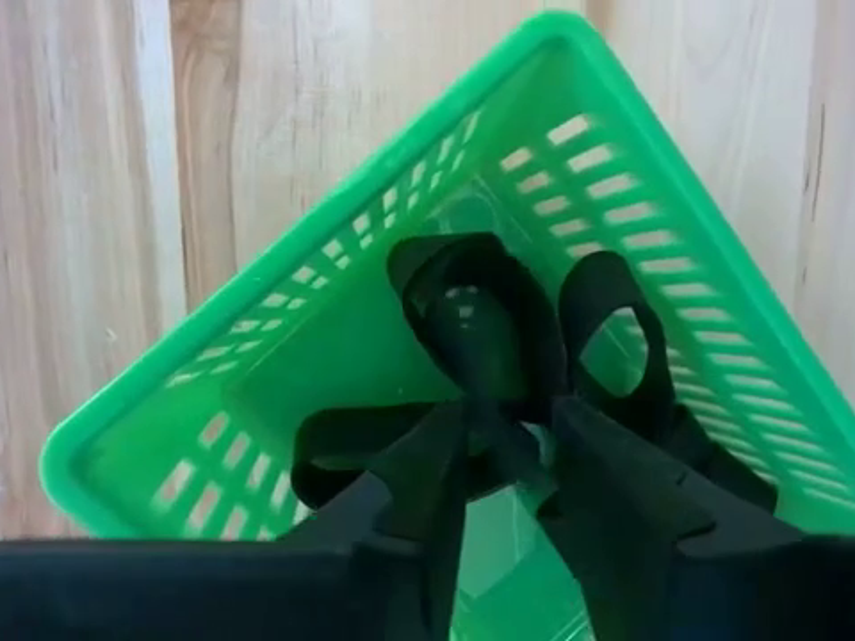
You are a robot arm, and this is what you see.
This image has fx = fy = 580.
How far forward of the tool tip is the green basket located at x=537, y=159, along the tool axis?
About 35 mm.
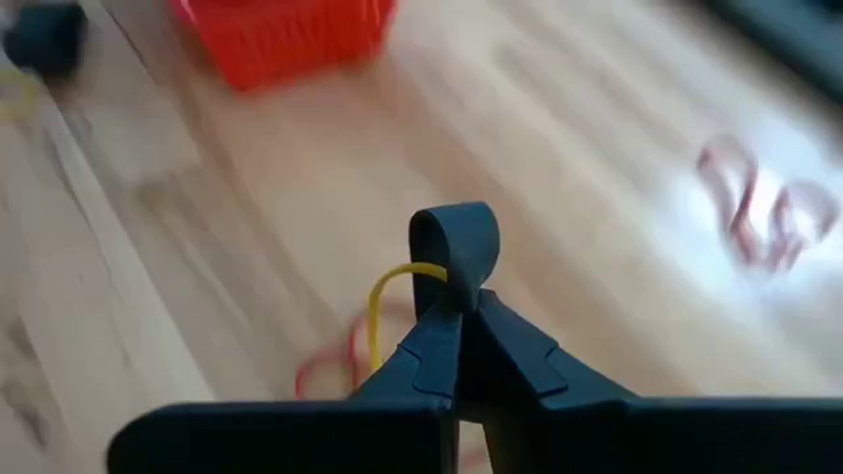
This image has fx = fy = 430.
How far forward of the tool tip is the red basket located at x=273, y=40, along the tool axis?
About 129 mm.
